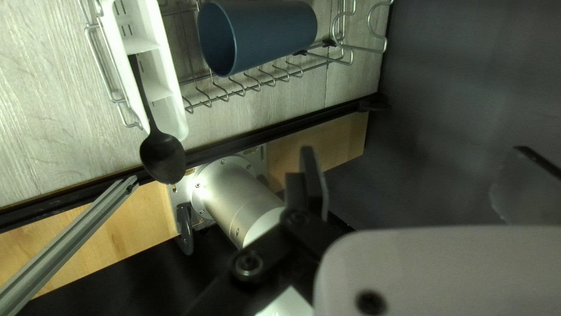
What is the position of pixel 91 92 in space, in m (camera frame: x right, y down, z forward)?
(-0.225, -0.078, 0.385)

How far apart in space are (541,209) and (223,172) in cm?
43.1

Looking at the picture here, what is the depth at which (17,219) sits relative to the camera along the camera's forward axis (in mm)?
385

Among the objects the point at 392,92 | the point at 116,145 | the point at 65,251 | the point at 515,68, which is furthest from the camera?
the point at 392,92

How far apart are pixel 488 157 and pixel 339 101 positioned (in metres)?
0.30

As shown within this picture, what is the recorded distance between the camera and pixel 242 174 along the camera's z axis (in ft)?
1.62

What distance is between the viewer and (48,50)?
34.4 cm

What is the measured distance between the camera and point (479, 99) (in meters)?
0.58

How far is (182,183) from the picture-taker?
1.681 ft

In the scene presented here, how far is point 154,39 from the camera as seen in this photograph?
31.6 cm

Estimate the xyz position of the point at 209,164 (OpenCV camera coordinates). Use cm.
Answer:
(-11.2, 1.3, 52.7)

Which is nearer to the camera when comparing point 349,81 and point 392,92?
point 349,81

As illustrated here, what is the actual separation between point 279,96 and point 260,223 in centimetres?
23.4

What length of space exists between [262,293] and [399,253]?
44 mm

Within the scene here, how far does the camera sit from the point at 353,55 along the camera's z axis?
2.004ft

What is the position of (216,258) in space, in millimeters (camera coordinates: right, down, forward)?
(-160, 270, 841)

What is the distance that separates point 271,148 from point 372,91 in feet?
0.91

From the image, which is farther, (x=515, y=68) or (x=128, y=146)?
(x=515, y=68)

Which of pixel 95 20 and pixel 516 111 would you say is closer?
pixel 95 20

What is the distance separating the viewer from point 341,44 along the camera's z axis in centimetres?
57.7

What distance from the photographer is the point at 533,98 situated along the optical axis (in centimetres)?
51.5

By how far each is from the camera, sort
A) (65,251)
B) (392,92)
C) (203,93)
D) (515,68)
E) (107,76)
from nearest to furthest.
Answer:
(65,251), (107,76), (203,93), (515,68), (392,92)

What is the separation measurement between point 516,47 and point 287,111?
0.39m
